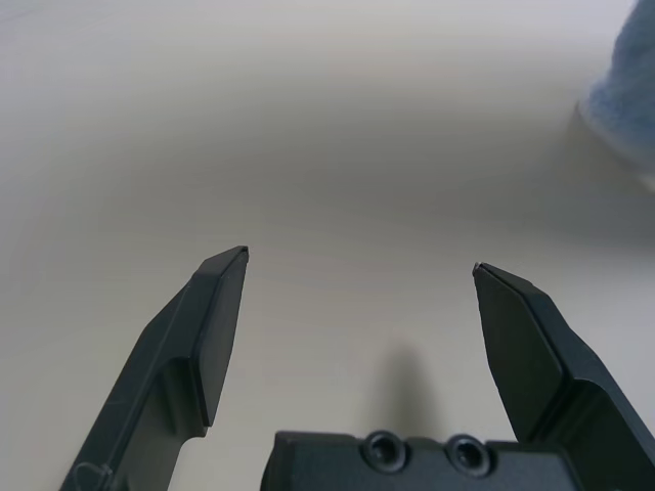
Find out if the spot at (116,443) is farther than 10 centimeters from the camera no
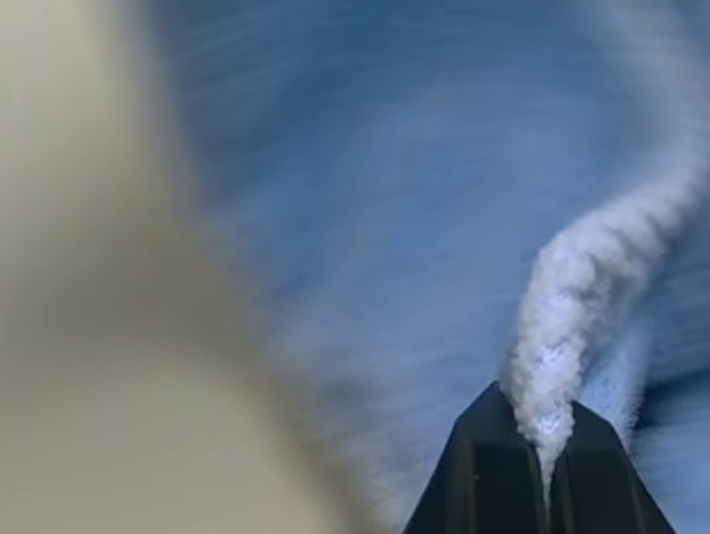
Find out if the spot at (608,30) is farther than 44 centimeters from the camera no
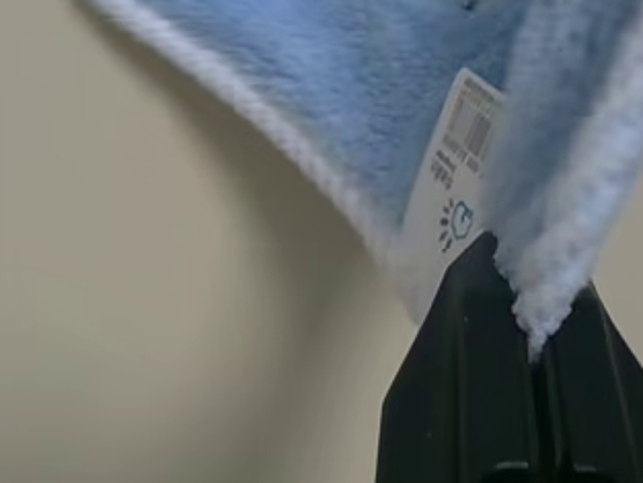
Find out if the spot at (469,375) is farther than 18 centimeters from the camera no
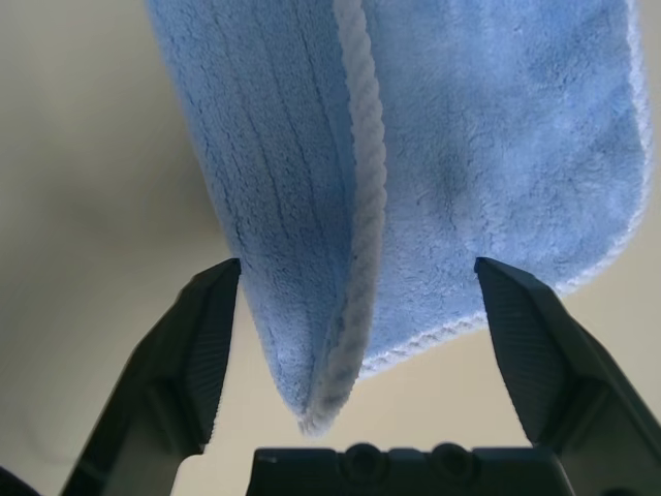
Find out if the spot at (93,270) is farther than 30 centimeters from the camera no
